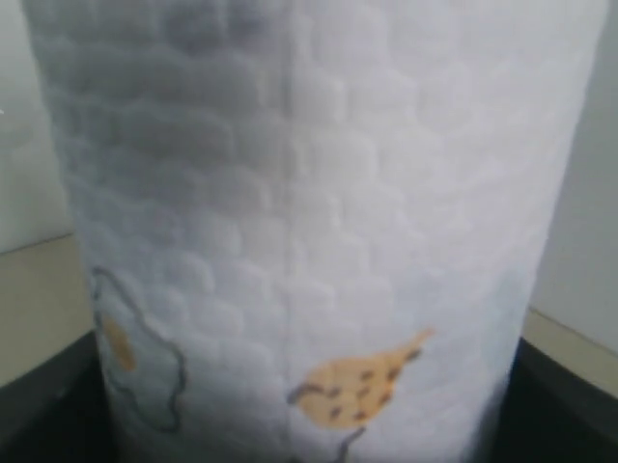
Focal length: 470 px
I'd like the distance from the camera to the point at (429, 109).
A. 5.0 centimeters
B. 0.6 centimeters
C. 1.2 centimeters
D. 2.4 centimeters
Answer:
A
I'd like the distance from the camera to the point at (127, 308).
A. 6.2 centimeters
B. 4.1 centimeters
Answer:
A
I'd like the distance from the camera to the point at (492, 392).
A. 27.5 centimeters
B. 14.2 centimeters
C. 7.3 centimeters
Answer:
C
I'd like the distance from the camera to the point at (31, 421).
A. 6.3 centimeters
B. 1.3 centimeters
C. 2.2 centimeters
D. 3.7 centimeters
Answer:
A
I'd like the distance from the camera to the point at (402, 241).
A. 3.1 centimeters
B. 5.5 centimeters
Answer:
B
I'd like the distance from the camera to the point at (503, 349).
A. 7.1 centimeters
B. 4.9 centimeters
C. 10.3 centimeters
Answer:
A
